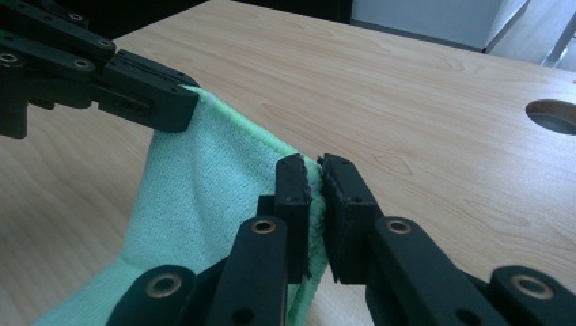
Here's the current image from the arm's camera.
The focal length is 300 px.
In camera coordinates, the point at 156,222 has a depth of 0.151m.
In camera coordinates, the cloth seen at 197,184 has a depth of 0.130m.
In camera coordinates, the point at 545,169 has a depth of 0.212m.
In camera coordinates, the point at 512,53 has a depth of 1.472m.
